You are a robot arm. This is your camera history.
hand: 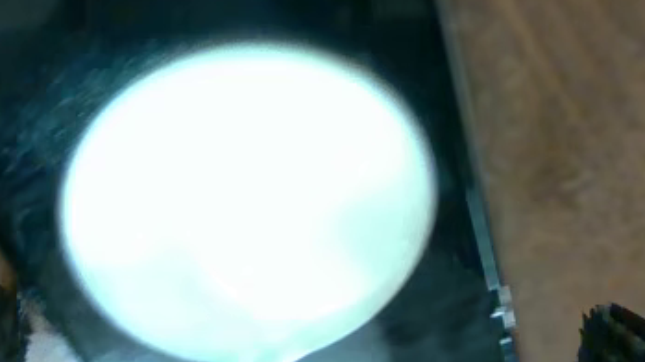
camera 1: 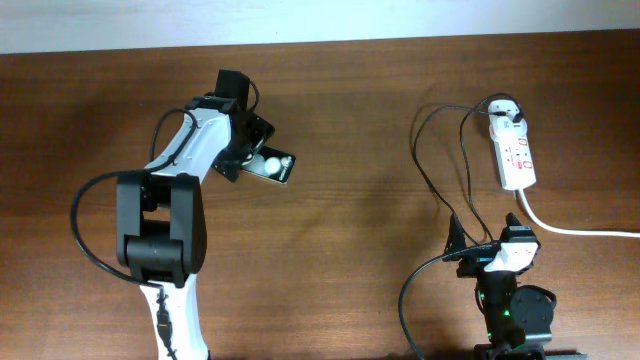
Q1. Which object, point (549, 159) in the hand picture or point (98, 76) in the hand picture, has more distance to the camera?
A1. point (549, 159) in the hand picture

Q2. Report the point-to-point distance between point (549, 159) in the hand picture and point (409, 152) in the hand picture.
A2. ~31 mm

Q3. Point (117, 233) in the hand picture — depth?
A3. ~100 mm

